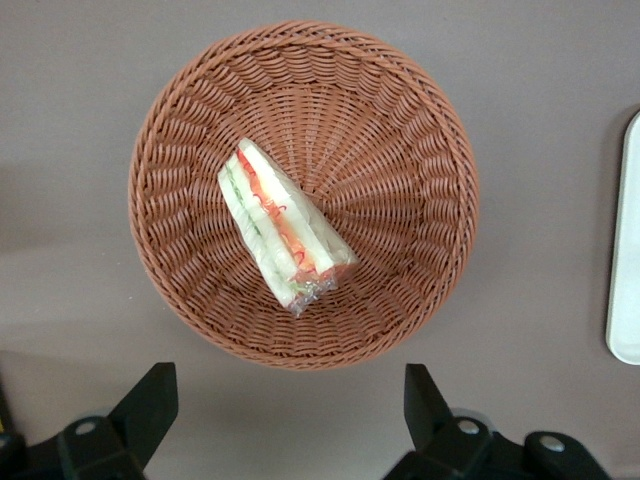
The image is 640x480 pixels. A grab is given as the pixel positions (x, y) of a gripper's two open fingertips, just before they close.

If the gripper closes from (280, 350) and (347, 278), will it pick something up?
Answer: No

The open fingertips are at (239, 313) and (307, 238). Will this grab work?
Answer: No

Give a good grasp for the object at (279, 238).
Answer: [[247, 276], [320, 201]]

